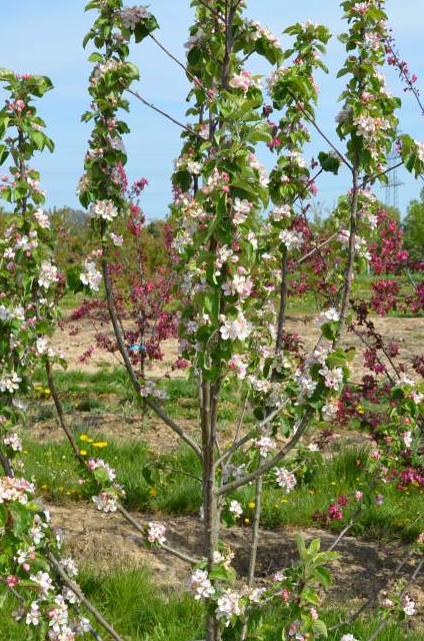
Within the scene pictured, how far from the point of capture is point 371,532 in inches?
218

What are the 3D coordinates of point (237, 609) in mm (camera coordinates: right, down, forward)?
(77, 852, 2332)

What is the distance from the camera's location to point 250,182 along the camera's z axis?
2015 millimetres

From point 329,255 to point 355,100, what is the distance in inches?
46.3

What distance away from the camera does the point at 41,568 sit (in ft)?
8.04

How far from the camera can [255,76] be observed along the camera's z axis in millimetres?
2315

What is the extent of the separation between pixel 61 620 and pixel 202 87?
5.52ft

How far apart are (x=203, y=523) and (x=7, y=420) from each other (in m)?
0.73

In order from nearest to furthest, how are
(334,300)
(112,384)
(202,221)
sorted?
(202,221)
(334,300)
(112,384)

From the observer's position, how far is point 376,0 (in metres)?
2.50

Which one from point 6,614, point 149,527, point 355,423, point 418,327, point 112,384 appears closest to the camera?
point 149,527

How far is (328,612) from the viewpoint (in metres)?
4.28

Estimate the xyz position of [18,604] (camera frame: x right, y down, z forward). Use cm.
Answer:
(-93, 136, 386)

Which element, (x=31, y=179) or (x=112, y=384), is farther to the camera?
(x=112, y=384)

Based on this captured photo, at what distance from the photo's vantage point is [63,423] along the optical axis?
2.68 metres

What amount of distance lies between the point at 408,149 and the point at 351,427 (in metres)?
5.90

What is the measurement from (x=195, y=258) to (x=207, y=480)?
77 centimetres

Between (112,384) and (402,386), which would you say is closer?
(402,386)

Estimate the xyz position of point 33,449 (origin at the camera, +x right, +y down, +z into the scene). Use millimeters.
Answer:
(-1580, 1138, 7082)

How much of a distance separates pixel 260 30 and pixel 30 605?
1.87 meters

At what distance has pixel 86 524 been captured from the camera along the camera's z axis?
5.66 m

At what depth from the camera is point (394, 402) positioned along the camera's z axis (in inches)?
122

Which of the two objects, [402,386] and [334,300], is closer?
[402,386]
